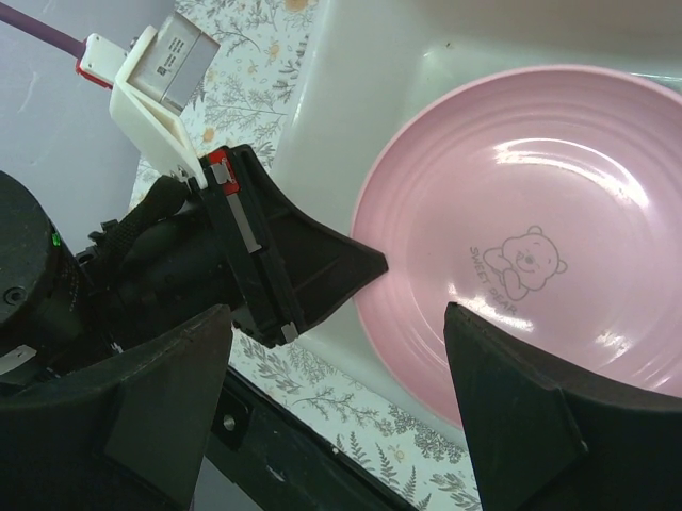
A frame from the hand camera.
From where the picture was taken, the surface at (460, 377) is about 13 centimetres away.
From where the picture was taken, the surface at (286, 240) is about 22 centimetres away.
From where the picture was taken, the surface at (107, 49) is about 19 centimetres away.
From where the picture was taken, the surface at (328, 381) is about 46 centimetres away.
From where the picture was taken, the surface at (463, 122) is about 23 centimetres away.
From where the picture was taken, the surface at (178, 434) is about 10 centimetres away.
